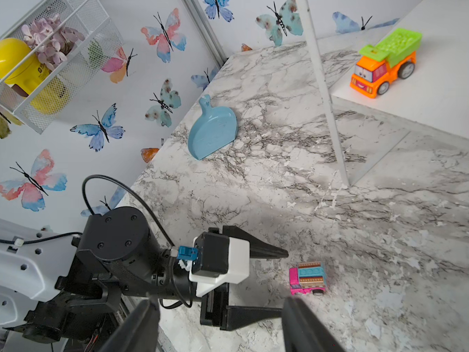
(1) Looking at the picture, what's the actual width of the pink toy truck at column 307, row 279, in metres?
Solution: 0.04
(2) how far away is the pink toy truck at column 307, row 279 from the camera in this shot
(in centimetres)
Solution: 28
